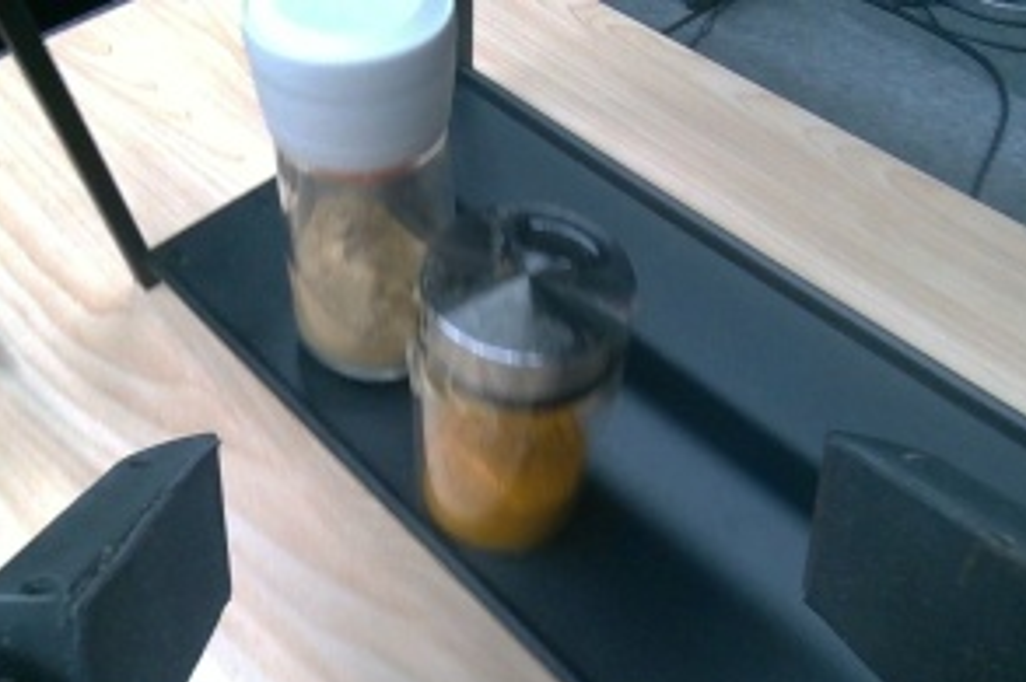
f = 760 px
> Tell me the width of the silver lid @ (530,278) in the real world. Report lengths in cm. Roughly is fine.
Approximately 5cm.
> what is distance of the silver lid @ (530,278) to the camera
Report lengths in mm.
Approximately 182mm.
